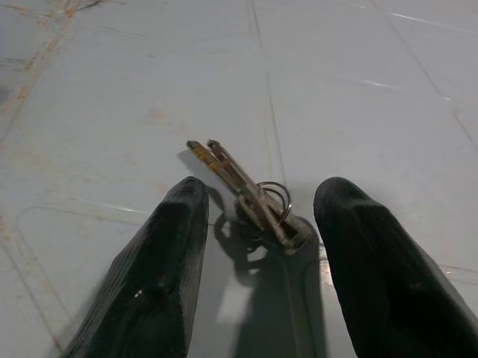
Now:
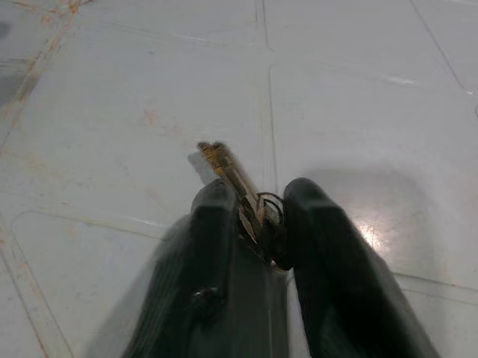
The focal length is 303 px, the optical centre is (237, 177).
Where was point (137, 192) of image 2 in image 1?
[147, 187]
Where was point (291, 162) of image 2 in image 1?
[296, 158]
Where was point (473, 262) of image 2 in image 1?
[471, 248]
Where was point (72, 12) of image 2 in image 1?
[68, 17]
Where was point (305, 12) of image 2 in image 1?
[294, 25]
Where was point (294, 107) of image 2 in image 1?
[294, 108]
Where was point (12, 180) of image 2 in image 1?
[14, 176]
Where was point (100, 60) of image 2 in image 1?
[100, 62]
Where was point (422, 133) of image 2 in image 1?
[412, 133]
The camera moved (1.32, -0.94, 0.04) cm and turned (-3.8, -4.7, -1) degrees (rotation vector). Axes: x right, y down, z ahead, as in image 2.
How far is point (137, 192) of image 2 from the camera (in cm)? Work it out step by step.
Match in image 1: (147, 187)
Lens distortion: small
Corrected for the turn = (147, 187) rotated by (3.8, 4.7, 1) degrees = (173, 166)
Shift in x = 173 - 137 = 36 px
Pixels from centre = 173 - 237 = -64 px
Depth = (focal length * move right - pixels from centre * move ahead) / shift = (303 * 1.32 - (-64) * 0.04) / 36 = (399.96 - (-2.56)) / 36 = 402.52 / 36 = 11.2 cm
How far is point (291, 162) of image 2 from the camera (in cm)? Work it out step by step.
Match in image 1: (296, 158)
Lens distortion: small
Corrected for the turn = (296, 158) rotated by (3.8, 4.7, 1) degrees = (323, 138)
Shift in x = 323 - 291 = 32 px
Pixels from centre = 323 - 237 = 86 px
Depth = (focal length * move right - pixels from centre * move ahead) / shift = (303 * 1.32 - 86 * 0.04) / 32 = (399.96 - 3.44) / 32 = 396.52 / 32 = 12.4 cm
